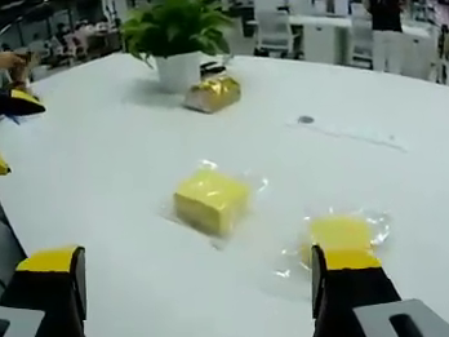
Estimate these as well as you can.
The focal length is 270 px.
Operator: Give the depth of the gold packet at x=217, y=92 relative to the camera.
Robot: 0.703 meters
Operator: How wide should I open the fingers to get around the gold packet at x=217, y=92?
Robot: 0.085 meters
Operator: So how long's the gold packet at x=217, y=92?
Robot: 0.157 meters
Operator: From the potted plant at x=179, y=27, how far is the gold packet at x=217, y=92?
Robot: 0.246 meters
